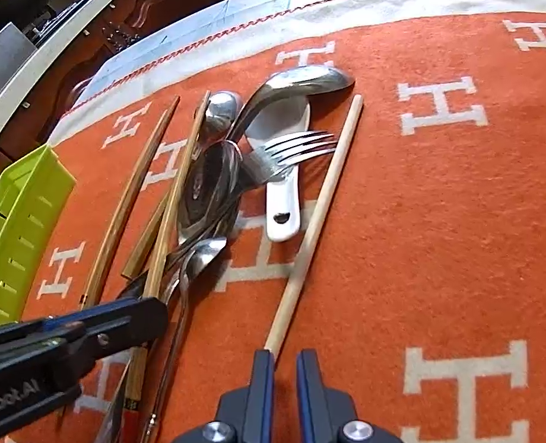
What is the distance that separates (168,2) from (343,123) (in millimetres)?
977

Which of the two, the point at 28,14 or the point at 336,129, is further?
the point at 28,14

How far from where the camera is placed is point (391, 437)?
0.227 ft

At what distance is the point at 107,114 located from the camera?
1.157 ft

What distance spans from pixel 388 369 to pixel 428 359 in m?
0.015

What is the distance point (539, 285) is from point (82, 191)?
31.9 centimetres

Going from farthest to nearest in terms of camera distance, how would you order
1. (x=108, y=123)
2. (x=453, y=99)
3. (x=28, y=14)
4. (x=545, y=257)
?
(x=28, y=14) → (x=108, y=123) → (x=453, y=99) → (x=545, y=257)

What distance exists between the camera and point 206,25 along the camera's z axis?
1.274ft

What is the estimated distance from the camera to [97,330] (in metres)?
0.122

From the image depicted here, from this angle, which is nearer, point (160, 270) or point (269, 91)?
point (160, 270)

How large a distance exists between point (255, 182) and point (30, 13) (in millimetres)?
928

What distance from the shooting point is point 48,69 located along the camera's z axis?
51.8 cm

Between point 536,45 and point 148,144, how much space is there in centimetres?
28.3

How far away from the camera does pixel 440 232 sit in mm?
135

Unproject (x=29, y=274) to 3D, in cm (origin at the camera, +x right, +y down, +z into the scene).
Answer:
(-20.1, 3.7, 24.8)

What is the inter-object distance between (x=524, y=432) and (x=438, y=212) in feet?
0.307

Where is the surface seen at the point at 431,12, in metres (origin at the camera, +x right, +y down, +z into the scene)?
(0.117, -0.164, 0.226)

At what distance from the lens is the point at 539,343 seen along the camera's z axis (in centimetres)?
9.6

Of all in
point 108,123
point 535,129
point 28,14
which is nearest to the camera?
point 535,129

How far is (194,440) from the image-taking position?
0.069 m

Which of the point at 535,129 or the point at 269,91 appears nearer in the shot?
the point at 535,129

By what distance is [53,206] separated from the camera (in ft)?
0.911

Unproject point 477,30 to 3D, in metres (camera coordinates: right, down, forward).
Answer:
(0.137, -0.136, 0.196)
